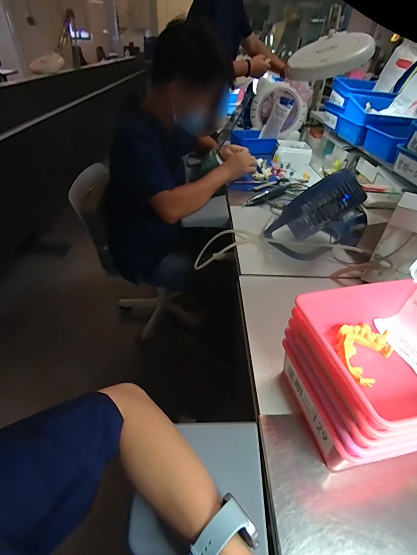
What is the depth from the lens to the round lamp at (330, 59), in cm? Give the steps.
Edge pixels: (286, 76), (373, 38)
Actual size parallel to the image plane ≈ 25.7 cm
Size in pixels = √((373 - 286)² + (76 - 38)²) = 95 px
Focal length ≈ 280 px
Distance = focal length · actual size / size in pixels = 280 · 25.7 / 95 = 75.7 cm
